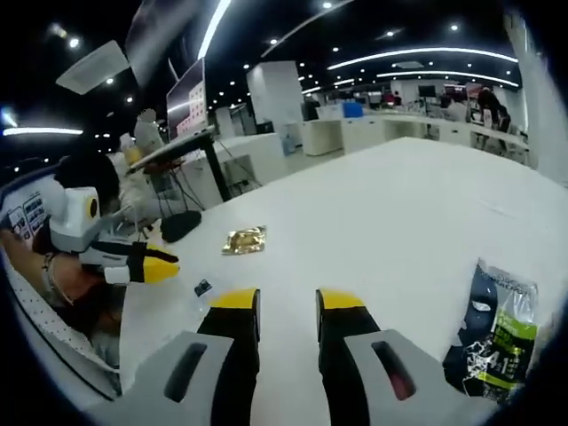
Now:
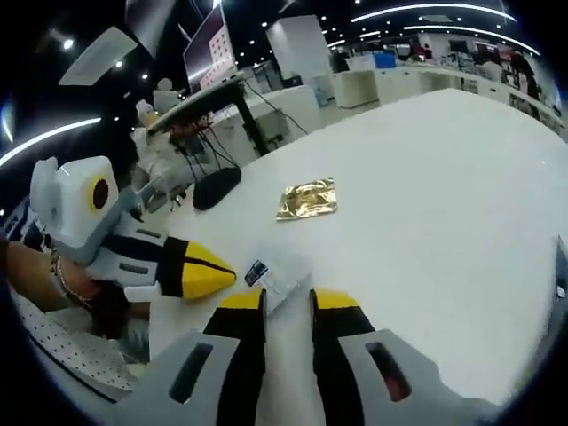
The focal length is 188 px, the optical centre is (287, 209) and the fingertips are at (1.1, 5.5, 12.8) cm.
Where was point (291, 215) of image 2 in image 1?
[231, 251]
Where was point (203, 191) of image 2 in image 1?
[169, 227]
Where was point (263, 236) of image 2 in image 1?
[210, 265]
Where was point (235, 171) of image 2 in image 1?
[196, 214]
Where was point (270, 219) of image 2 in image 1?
[217, 253]
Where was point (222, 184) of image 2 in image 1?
[185, 223]
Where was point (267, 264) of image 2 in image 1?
[211, 283]
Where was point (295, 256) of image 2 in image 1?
[232, 280]
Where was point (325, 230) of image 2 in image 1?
[253, 262]
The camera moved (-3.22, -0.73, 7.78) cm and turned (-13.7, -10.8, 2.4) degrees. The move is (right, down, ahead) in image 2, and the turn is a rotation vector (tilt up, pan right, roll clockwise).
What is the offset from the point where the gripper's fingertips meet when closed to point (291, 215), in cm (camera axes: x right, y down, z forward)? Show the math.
Match in image 1: (231, 251)
Lens distortion: too large to triangulate
Depth by eye ≈ 20.0 cm
Right of the camera = (x - centre x) * depth / focal length = (291 - 287) * 20.0 / 188 = 0.4 cm
Down from the camera = (y - centre y) * depth / focal length = (215 - 209) * 20.0 / 188 = 0.6 cm
Offset = (right, down, depth) - fingertips = (0.4, 0.6, 20.0) - (1.1, 5.5, 12.8) = (-0.7, -4.9, 7.2) cm
Would closing now pinch that exact spot? no
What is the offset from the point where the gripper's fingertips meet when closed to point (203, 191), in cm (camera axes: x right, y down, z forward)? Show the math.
Match in image 1: (169, 227)
Lens distortion: too large to triangulate
Depth by eye ≈ 28.8 cm
Right of the camera ≈ -13.8 cm
Down from the camera ≈ -3.0 cm
Offset = (right, down, depth) - fingertips = (-13.8, -3.0, 28.8) - (1.1, 5.5, 12.8) = (-14.9, -8.5, 16.0) cm
Would closing now pinch that exact spot? no
